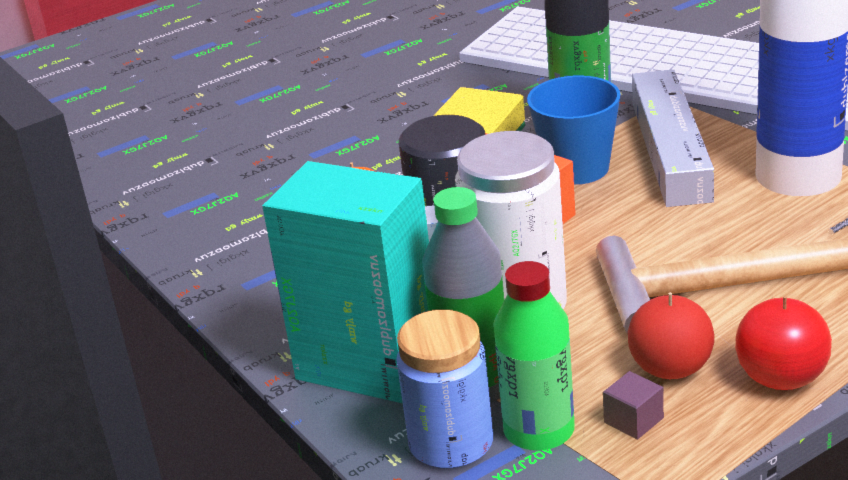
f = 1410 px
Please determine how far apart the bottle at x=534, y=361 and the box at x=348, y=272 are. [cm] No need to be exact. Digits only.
15
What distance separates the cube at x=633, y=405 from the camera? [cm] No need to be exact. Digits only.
99
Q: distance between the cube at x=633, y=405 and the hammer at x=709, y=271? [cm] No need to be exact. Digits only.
19
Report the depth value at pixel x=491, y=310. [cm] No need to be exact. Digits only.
102
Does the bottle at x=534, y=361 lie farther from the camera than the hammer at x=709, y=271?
Nope.
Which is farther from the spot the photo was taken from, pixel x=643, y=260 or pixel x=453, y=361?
pixel x=643, y=260
